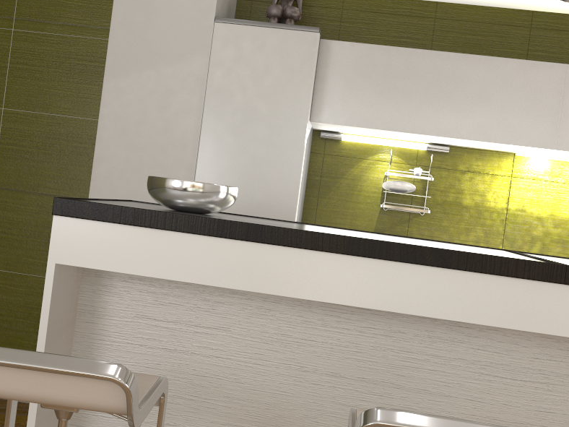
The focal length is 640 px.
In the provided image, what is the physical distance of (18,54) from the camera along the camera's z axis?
131 inches

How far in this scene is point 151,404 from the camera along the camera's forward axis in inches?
57.3

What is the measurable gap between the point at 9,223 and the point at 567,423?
8.96 ft

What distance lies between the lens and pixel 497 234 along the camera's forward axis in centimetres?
354

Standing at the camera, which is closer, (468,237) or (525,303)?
(525,303)

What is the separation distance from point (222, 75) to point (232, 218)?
132cm

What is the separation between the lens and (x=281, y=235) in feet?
6.01

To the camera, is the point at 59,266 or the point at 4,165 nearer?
the point at 59,266

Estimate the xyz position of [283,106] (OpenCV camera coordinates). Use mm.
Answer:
(-6, -534, 3188)

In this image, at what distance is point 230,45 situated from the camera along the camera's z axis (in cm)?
321

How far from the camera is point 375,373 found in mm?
2018

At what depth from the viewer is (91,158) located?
3.28 m

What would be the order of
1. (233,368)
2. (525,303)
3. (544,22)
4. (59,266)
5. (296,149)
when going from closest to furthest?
(525,303)
(59,266)
(233,368)
(296,149)
(544,22)

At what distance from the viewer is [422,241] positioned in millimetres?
2238

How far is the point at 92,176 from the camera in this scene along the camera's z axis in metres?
3.29

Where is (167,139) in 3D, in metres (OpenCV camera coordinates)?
(-0.59, -0.38, 3.24)

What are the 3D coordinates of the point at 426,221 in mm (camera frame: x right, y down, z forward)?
(793, 44, 3583)

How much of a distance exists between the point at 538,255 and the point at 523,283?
64 cm

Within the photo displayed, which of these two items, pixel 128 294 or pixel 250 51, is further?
pixel 250 51

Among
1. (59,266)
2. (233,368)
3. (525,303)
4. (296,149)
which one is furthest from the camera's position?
(296,149)

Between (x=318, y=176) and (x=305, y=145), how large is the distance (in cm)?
45

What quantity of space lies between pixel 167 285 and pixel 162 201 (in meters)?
0.27

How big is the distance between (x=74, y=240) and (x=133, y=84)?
155cm
